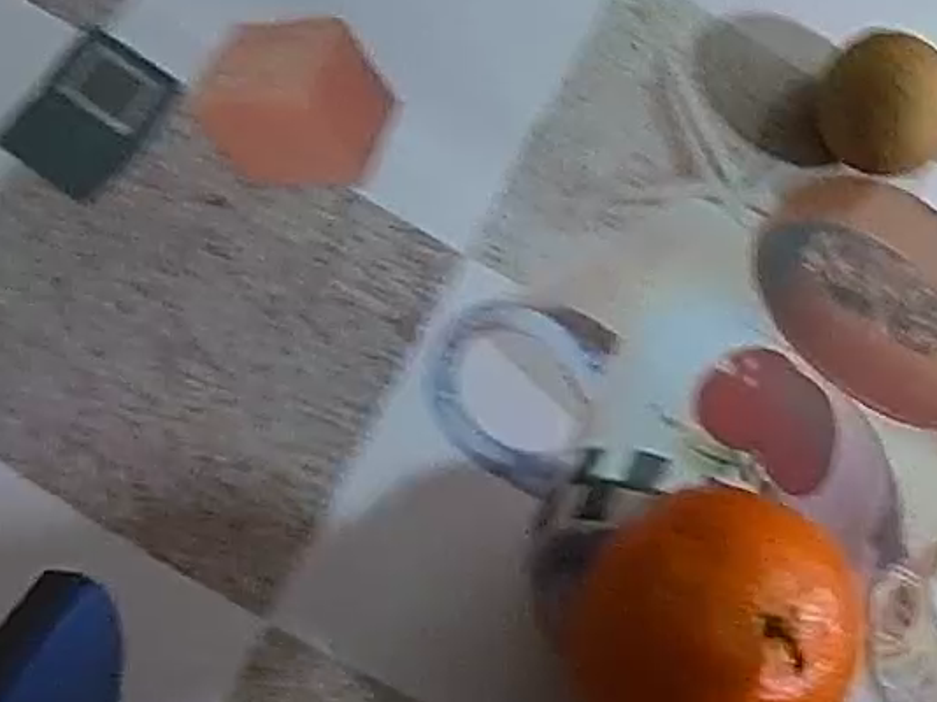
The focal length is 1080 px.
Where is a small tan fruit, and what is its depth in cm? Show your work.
Position in the image: (886, 100)
Edges: (887, 30), (887, 174)
Size in the image = 174 - 30 = 144 px
True size ≈ 2.4 cm
Distance = focal length · true size / size in the image = 1080 · 2.4 / 144 = 18.0 cm
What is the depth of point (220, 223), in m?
0.155
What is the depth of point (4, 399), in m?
0.140
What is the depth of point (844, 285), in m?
0.180
